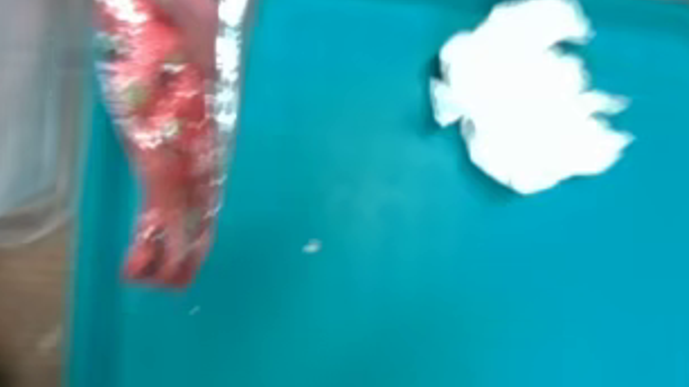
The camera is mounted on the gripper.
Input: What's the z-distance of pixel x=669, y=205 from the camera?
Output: Pixel x=669, y=205 sits about 0.33 m away.
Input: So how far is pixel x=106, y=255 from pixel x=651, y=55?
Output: Roughly 0.26 m.
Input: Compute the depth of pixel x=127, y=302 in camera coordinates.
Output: Roughly 0.32 m.
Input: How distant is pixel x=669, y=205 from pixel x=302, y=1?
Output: I'd say 0.20 m.
